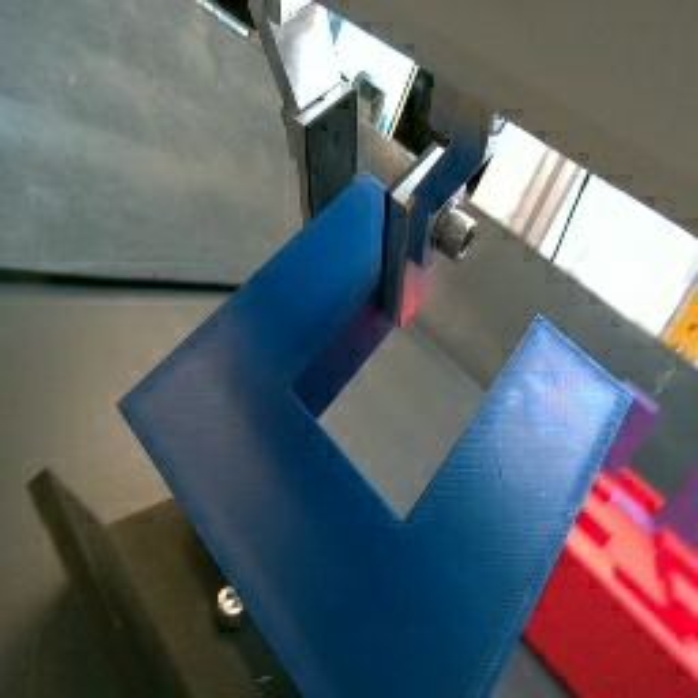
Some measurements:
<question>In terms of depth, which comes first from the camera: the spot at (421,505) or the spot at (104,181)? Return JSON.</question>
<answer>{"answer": "spot at (421,505)"}</answer>
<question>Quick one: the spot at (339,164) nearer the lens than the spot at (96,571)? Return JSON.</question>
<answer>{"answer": false}</answer>
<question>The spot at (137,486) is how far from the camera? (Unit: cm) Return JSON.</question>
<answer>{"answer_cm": 18.9}</answer>
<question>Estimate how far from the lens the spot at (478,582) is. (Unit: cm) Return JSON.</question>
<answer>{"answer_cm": 9.5}</answer>
